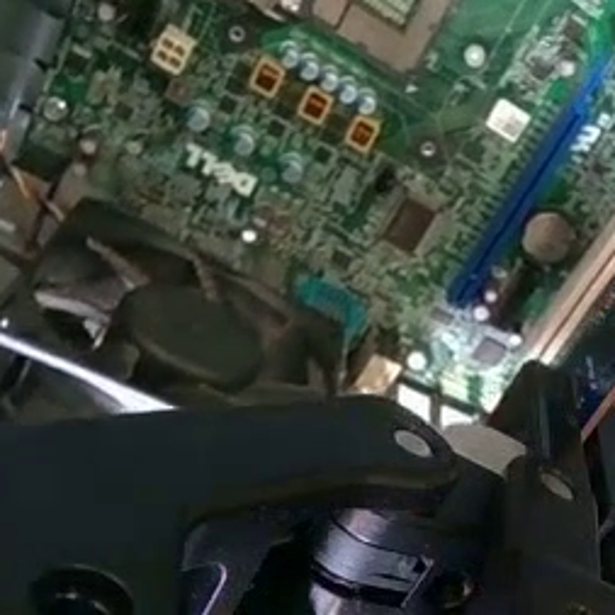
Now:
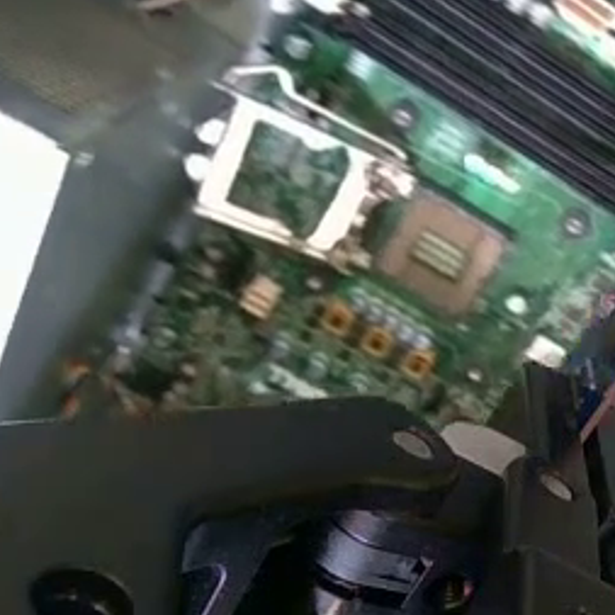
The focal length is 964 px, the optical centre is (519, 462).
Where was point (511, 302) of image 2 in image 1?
[468, 55]
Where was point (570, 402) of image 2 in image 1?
on the gripper
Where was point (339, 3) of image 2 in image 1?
out of view
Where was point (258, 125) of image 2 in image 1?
out of view
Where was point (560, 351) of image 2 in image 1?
[523, 116]
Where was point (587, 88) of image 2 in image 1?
out of view
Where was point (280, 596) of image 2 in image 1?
on the gripper
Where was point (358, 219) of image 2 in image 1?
out of view
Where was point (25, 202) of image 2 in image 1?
out of view
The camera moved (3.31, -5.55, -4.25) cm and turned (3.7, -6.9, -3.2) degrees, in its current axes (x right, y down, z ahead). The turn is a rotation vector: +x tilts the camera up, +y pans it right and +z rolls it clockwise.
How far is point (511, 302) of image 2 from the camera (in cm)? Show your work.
Match in image 1: (468, 55)
Lens distortion: small
With the camera's turn undone = (468, 55) rotated by (-3.7, 6.9, 3.2) degrees = (605, 127)
Disparity in y = 127 - 302 = -175 px
Pixels from centre = 127 - 462 = -335 px
Depth = (focal length * move down - pixels from centre * move ahead) / disparity = (964 * (-5.55) - (-335) * (-4.25)) / (-175) = (-5350.2 - 1423.75) / (-175) = -6773.95 / (-175) = 38.7 cm
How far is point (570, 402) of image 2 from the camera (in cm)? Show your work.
Match in image 1: it moves with the camera, so can't triangulate
Estimated depth ≈ 15.1 cm
